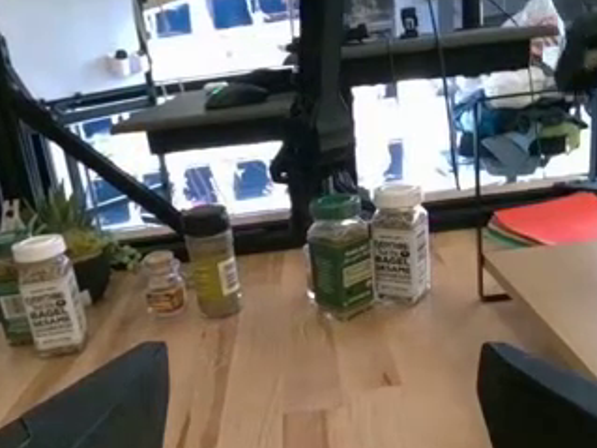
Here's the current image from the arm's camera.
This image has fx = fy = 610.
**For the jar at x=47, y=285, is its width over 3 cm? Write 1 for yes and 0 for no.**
1

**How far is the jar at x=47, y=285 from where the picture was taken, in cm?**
54.8 cm.

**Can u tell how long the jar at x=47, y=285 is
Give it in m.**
0.111 m.

